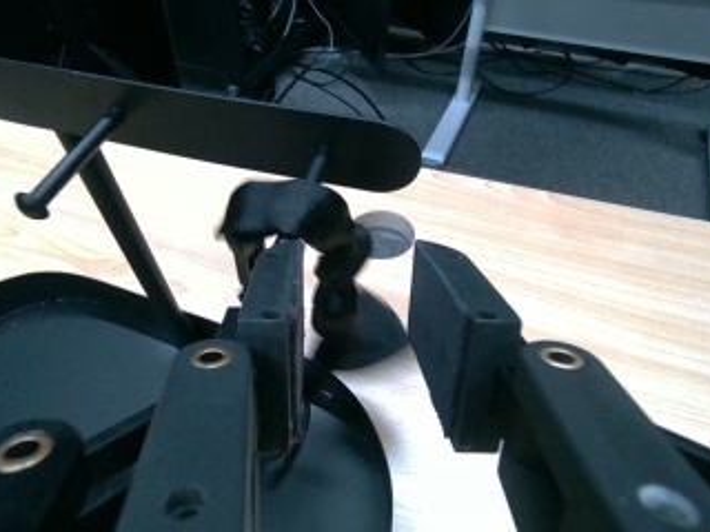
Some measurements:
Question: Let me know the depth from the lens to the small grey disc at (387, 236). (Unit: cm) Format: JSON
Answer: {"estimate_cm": 35.8}

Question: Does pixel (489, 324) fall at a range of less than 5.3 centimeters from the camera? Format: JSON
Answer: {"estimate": false}

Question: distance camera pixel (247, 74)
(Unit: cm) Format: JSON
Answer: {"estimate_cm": 153.4}

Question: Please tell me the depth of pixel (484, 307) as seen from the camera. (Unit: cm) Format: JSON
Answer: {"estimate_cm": 7.8}

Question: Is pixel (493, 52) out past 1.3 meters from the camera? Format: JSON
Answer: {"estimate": true}

